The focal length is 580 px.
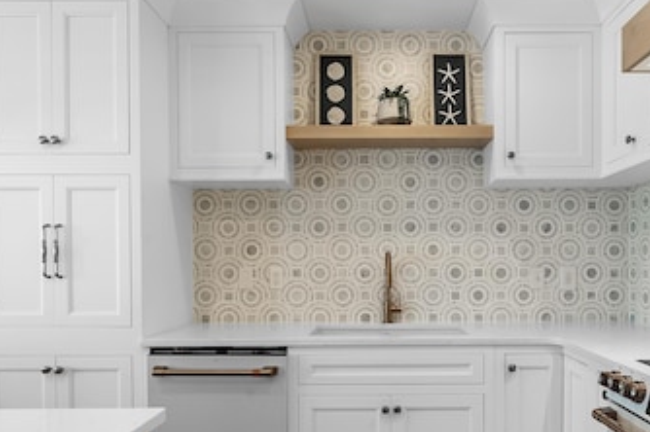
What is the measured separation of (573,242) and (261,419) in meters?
1.83

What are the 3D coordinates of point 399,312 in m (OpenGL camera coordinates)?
(0.41, -0.52, -3.09)

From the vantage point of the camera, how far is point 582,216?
3017 mm

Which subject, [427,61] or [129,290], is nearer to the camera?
[129,290]

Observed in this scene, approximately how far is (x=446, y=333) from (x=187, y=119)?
1.63 meters

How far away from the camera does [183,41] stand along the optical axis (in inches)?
115

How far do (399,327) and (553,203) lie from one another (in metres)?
1.06

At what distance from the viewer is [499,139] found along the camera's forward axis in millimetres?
2747

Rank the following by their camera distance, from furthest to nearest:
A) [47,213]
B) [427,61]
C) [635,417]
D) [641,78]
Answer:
[427,61]
[47,213]
[641,78]
[635,417]

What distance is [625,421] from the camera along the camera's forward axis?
1.68m

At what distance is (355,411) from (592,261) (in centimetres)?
151

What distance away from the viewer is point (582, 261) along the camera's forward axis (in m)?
3.01

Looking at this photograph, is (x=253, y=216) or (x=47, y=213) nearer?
(x=47, y=213)

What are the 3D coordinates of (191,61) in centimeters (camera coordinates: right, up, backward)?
(-63, 74, -290)

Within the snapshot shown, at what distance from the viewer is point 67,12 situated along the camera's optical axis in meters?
2.62

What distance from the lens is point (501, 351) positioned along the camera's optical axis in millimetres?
2495

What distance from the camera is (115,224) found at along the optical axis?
2589 millimetres

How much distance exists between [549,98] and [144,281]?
2.03m

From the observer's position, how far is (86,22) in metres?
2.62

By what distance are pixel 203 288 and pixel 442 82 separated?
170 cm

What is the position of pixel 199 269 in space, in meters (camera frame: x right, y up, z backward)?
(-0.66, -0.29, -3.22)

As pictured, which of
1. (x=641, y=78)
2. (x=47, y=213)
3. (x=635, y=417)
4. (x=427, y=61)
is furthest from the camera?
(x=427, y=61)

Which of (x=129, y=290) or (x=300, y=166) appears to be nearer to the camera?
(x=129, y=290)
